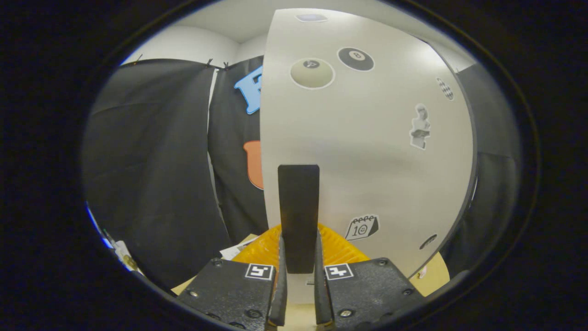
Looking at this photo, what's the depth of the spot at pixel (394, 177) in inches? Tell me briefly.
Close to 5.2 in.

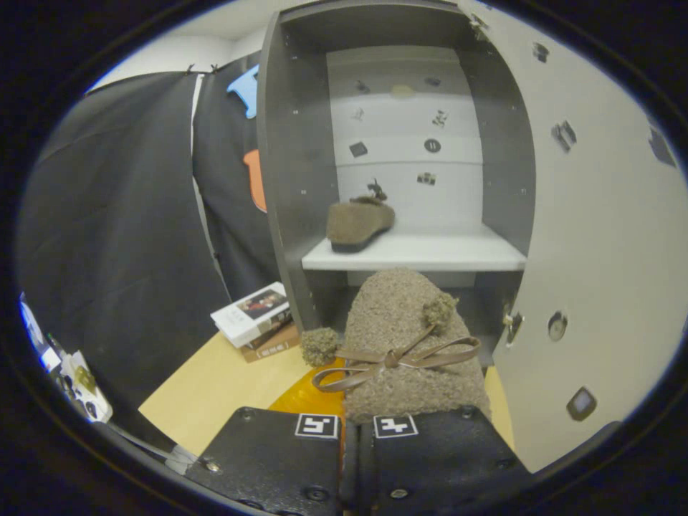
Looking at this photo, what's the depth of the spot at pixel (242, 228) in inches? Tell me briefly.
Close to 36.6 in.

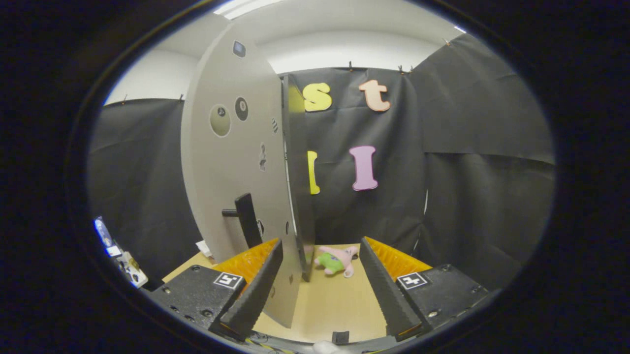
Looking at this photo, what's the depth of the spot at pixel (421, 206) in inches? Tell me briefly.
Close to 39.1 in.

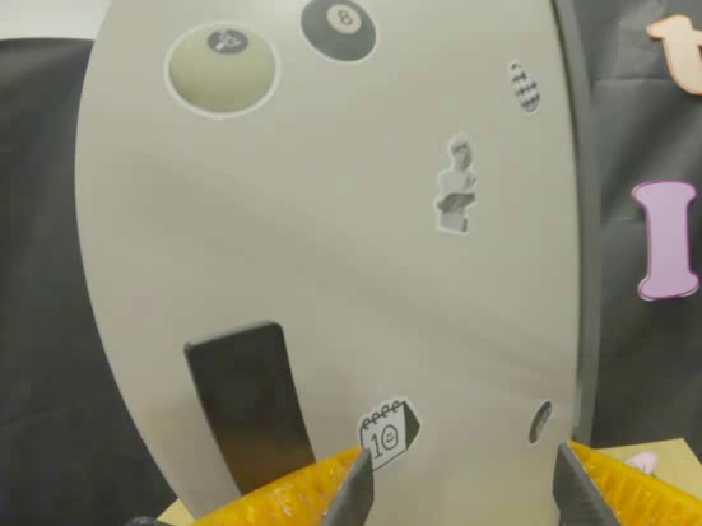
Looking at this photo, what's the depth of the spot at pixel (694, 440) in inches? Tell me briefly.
Close to 29.7 in.

